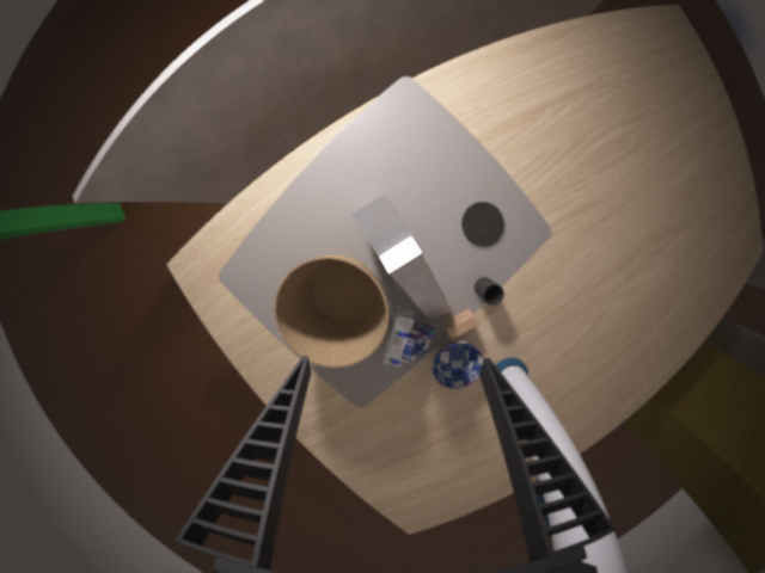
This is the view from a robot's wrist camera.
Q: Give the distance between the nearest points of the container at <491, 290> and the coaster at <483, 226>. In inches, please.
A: 2.4
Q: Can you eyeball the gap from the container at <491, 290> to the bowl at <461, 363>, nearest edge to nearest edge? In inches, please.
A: 3.4
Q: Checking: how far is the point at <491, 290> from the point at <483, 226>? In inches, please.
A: 5.1
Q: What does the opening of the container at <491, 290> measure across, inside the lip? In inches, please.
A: 1.5
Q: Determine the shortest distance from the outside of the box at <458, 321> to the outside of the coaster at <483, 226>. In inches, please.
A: 5.0
